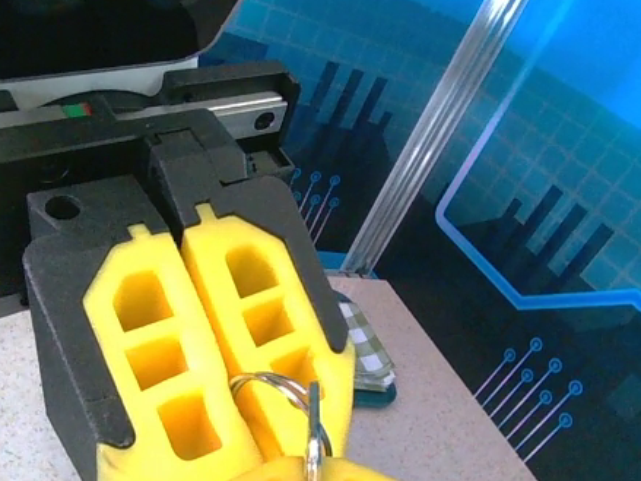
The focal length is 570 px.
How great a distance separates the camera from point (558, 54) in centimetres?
76.8

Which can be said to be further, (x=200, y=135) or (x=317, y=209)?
(x=317, y=209)

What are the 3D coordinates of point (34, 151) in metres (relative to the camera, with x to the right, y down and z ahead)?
(-0.053, -0.017, 0.105)

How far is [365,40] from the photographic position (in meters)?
0.783

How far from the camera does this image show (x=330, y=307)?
0.119m

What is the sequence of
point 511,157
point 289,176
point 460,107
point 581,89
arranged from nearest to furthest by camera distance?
1. point 289,176
2. point 581,89
3. point 511,157
4. point 460,107

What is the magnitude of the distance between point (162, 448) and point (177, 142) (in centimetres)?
6.3

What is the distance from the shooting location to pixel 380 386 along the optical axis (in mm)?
719

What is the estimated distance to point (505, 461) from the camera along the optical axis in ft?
2.360

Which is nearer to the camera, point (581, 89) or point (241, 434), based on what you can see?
point (241, 434)

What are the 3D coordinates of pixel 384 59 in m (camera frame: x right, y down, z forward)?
(0.089, -0.251, 0.814)

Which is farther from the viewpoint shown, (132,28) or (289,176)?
(289,176)

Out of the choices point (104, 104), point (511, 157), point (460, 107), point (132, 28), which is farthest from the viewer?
point (460, 107)

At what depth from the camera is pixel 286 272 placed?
118 mm

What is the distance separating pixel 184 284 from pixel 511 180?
0.765 metres

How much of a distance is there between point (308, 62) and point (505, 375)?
1.627 ft

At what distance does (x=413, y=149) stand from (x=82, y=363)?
86.3 centimetres

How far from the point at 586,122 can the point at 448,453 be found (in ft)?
1.457

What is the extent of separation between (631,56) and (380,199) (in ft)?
1.351

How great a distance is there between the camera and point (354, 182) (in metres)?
0.932

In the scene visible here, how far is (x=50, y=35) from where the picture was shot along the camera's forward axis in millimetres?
94

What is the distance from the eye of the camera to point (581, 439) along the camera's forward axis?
0.678 meters

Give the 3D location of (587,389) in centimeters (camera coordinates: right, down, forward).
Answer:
(32.1, 17.9, 68.2)
